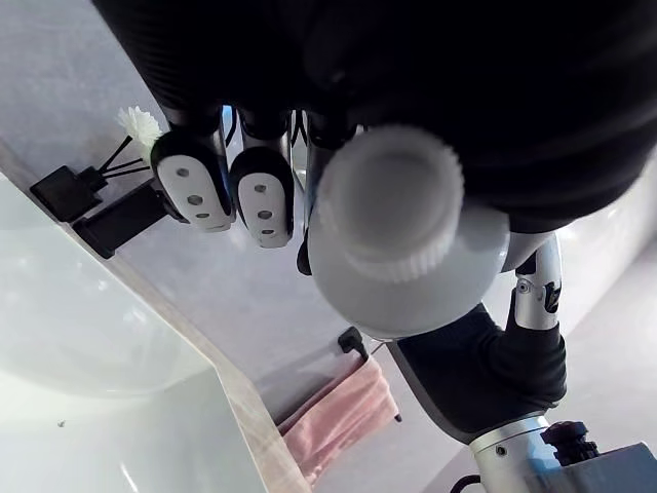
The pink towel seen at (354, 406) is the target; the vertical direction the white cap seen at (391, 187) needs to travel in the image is down.
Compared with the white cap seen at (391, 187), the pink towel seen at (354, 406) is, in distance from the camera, farther.
